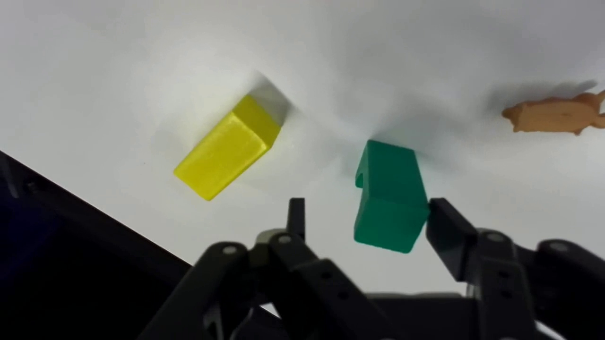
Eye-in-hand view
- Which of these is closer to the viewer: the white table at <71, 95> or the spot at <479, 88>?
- The spot at <479, 88>.
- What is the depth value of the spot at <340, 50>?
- About 18.6cm.
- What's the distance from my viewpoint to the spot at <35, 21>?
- About 20.2cm.
